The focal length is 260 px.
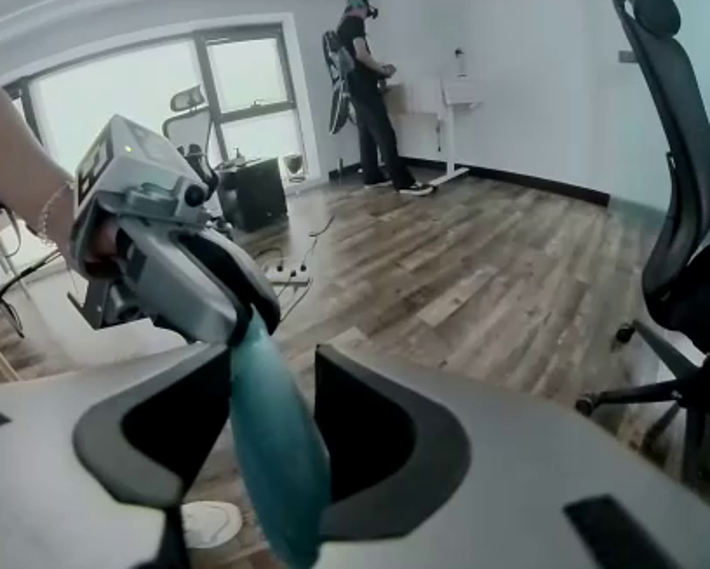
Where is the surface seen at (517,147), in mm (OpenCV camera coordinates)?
(1429, -1043, 1959)

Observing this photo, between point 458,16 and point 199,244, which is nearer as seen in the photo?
point 199,244

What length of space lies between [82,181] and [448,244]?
158.9 cm

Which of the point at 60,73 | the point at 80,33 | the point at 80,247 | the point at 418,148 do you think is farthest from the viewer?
the point at 418,148

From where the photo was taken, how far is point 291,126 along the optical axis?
8.177 feet

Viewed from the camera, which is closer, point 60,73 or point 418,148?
point 60,73

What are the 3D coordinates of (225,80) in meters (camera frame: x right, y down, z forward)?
(-1.174, -1.970, 1.832)

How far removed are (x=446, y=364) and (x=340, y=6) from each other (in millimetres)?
3259

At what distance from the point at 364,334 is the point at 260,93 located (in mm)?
2575

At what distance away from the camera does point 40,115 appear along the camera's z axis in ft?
2.962

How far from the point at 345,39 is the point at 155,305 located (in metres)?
2.371

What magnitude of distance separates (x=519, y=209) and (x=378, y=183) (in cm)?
128.5

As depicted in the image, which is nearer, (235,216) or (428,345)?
(428,345)

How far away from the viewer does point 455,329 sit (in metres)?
1.045

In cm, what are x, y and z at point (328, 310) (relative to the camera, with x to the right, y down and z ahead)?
(-11.4, 11.5, 116.6)

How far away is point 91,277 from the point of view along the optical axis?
12.0 centimetres

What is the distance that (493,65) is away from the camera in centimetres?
165.7

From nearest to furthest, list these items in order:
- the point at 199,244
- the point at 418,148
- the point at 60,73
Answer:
the point at 199,244, the point at 60,73, the point at 418,148

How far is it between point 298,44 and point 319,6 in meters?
0.531

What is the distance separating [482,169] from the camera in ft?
7.606

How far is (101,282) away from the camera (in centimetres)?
13.4

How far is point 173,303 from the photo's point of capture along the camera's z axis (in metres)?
0.115

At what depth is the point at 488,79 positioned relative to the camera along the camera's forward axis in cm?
176.6
